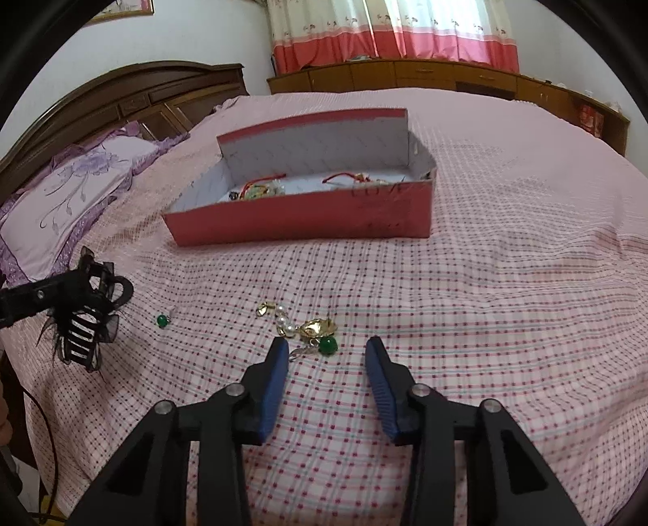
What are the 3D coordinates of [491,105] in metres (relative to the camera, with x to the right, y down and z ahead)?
(0.601, -0.636, 0.577)

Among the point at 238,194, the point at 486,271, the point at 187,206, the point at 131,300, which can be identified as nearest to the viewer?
the point at 486,271

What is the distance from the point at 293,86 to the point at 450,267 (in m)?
2.388

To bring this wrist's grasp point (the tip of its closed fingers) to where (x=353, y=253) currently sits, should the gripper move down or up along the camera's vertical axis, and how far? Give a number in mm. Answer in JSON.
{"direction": "up", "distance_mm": 57}

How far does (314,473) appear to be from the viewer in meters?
0.078

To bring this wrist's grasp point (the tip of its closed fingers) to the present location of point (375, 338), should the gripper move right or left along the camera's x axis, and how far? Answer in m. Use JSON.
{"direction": "right", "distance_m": 0.023}

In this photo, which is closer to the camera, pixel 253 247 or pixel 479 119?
pixel 253 247

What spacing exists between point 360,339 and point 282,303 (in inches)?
2.25

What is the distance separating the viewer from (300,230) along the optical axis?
0.204 m

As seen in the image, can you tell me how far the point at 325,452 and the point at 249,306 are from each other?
4.18 inches

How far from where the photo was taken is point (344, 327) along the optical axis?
0.141m

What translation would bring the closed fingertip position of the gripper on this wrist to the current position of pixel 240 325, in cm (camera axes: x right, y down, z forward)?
(-5.6, -0.8, 2.3)

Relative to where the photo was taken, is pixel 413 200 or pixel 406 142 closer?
pixel 413 200

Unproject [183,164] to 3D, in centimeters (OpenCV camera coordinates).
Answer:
(-39.2, -32.2, 55.0)

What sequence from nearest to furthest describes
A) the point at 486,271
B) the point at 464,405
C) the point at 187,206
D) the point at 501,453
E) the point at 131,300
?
the point at 501,453, the point at 464,405, the point at 486,271, the point at 131,300, the point at 187,206

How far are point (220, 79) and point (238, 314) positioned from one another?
5.955ft

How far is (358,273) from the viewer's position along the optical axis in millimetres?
172

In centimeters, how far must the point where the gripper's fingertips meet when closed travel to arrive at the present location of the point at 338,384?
2.1

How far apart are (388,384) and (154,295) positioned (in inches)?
8.59

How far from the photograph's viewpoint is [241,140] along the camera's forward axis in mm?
302

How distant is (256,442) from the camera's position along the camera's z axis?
63 millimetres

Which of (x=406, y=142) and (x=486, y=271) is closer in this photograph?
(x=486, y=271)

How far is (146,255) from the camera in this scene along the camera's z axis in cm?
24.4

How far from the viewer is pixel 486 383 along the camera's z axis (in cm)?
9.7

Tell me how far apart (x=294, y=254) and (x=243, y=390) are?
12.7 cm

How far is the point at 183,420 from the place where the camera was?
0.062 metres

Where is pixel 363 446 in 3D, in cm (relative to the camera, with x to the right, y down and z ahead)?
(1.6, 7.1, 8.8)
